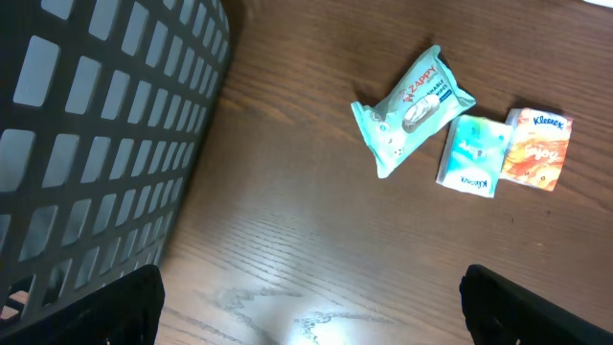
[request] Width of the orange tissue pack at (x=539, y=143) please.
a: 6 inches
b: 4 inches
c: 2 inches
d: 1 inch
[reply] c
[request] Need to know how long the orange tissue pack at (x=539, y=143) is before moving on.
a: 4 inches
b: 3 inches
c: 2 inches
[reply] b
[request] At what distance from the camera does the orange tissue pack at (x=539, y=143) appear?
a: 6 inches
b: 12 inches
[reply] b
